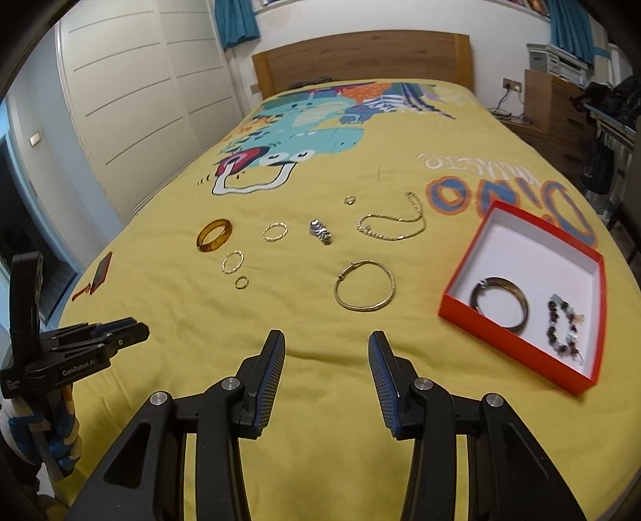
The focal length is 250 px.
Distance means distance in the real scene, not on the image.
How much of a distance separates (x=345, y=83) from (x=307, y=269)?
4.683ft

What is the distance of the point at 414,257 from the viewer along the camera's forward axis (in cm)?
29.1

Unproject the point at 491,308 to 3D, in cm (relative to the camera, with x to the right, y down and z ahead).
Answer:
(17.9, 3.8, 22.3)

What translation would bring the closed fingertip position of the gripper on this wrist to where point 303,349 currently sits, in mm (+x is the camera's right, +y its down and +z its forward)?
(-24, 40, 111)

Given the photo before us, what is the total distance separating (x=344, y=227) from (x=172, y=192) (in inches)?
27.51

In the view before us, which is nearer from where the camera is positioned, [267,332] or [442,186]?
[267,332]

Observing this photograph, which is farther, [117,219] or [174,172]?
[174,172]

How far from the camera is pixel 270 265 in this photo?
0.33 meters

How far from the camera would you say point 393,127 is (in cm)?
66.3

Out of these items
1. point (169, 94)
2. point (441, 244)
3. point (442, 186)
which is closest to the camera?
point (441, 244)

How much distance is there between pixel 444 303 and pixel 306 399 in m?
0.16

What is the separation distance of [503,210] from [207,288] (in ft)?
1.47

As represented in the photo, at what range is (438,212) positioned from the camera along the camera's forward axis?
1.109ft

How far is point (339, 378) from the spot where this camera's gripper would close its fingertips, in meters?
0.10

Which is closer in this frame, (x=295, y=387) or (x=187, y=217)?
(x=295, y=387)

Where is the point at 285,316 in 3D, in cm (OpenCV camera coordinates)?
(-4.5, 4.8, 27.2)

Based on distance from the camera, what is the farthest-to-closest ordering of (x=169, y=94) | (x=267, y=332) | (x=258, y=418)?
(x=169, y=94) > (x=267, y=332) > (x=258, y=418)

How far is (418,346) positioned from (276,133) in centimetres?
90.2

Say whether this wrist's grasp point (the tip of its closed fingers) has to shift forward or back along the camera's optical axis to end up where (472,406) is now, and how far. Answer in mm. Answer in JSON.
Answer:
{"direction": "back", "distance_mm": 63}

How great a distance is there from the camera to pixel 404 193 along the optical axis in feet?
1.25

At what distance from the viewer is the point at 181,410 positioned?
0.208 feet

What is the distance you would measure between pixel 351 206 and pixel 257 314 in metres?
0.22

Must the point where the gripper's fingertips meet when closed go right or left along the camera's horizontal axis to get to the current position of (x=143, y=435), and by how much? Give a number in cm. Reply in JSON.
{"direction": "left", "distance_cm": 5.8}

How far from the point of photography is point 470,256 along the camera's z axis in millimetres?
258

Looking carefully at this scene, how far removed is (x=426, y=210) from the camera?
0.34 m

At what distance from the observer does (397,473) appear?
0.14 m

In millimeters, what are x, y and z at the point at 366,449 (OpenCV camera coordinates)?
(33, 142, 161)
